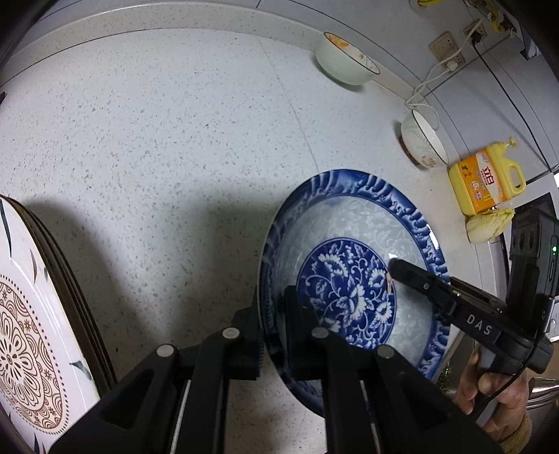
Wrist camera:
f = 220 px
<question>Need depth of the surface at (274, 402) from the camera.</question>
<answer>11.3 cm.</answer>
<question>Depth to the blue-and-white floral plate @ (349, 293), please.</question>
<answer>13.4 cm.</answer>
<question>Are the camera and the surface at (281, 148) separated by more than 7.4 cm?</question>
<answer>Yes.</answer>
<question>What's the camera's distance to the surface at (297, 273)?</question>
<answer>12.1 cm.</answer>
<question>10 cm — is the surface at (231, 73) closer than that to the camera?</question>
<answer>No.</answer>
